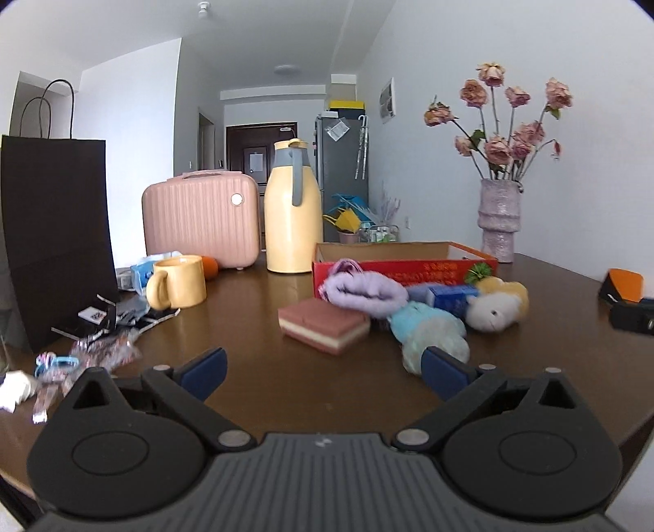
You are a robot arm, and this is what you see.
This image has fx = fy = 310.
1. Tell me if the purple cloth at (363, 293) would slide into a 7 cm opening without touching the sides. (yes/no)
Yes
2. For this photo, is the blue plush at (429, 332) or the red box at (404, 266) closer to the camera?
the blue plush
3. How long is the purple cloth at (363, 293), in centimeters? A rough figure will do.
I'd say 10 cm.
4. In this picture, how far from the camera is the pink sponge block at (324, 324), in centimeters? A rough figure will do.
Close to 35 cm.
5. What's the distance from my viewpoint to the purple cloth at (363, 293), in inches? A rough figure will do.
The camera is 15 in from the purple cloth at (363, 293).
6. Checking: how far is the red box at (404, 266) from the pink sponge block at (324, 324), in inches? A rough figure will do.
About 7 in.
